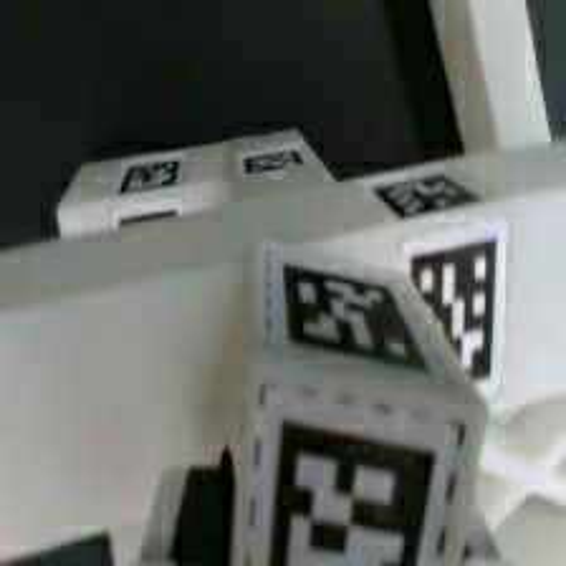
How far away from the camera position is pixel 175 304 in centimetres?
8.1

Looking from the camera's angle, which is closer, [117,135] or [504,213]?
[504,213]

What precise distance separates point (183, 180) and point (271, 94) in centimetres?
4.8

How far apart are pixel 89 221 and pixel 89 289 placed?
7.0 centimetres

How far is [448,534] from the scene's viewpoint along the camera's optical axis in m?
0.063

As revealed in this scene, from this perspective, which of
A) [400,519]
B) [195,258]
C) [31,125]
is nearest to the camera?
[400,519]

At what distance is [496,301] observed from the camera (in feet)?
0.304

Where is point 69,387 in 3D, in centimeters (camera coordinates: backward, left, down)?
(-8.1, 4.4, 1.2)

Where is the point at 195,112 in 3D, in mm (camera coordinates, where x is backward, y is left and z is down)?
(-172, 39, -40)

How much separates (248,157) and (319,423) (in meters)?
0.100

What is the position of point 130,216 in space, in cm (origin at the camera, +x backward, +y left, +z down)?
(-14.4, 5.6, -1.3)

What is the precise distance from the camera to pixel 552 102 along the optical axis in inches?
7.60

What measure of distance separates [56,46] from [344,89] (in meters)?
0.119

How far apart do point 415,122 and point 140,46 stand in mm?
122

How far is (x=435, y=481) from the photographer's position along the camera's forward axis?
62mm

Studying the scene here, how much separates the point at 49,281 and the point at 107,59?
0.097 metres

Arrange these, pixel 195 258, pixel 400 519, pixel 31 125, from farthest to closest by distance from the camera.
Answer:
pixel 31 125 > pixel 195 258 > pixel 400 519

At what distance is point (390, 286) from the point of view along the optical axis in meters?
0.082

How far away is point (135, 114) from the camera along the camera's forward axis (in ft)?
0.554

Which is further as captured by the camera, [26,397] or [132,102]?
[132,102]

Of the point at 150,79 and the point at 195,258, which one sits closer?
the point at 195,258

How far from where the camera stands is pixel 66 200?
143mm

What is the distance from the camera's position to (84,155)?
0.169m
